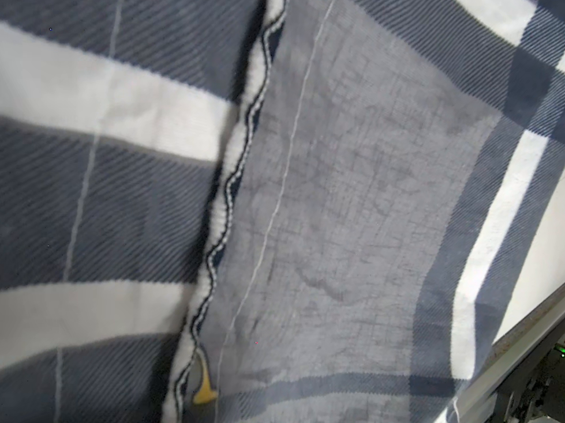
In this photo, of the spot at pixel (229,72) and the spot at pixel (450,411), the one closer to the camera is the spot at pixel (229,72).
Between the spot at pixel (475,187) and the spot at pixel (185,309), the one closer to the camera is the spot at pixel (185,309).
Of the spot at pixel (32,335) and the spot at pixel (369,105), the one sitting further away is the spot at pixel (369,105).
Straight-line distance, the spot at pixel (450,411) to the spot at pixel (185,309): sixteen centimetres.
